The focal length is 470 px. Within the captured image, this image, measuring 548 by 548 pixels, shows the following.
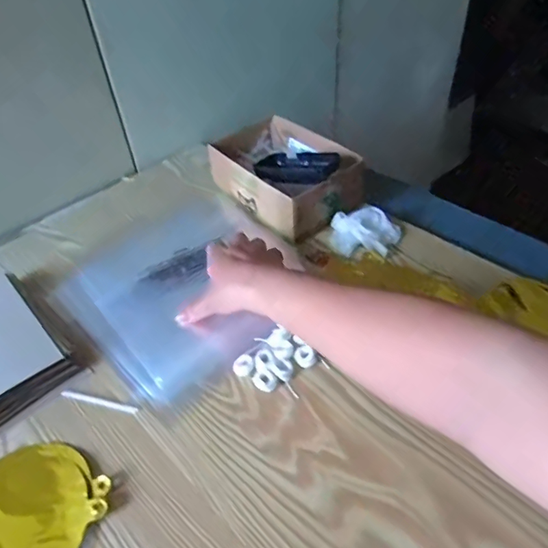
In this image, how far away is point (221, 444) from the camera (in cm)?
40.2

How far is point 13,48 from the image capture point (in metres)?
0.663

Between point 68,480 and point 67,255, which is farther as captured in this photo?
point 67,255

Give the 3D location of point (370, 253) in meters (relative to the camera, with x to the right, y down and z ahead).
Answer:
(0.115, -0.024, 0.554)

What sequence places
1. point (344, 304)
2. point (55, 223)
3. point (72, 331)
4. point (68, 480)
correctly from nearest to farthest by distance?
point (344, 304)
point (68, 480)
point (72, 331)
point (55, 223)

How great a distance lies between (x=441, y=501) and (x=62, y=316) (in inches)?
16.36

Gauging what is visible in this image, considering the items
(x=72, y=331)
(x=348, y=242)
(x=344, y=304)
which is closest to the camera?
(x=344, y=304)

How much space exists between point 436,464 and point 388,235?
0.923ft

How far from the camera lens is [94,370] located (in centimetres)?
46.3

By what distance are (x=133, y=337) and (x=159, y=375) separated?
0.207 ft

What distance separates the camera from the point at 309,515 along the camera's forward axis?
0.356m

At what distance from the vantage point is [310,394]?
432 mm

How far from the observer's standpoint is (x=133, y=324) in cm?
50.7

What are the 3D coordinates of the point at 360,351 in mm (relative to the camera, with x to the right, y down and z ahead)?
(60, 54, 324)

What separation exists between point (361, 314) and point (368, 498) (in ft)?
0.494

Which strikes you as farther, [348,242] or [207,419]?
[348,242]

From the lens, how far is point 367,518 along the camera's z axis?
0.353 metres

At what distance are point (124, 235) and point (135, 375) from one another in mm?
229

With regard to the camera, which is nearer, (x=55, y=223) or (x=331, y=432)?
(x=331, y=432)

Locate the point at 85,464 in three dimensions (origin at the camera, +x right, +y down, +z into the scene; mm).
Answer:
(-160, 161, 394)

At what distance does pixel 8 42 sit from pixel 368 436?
2.305 ft

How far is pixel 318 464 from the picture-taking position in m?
0.385

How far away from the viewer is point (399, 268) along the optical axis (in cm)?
54.2
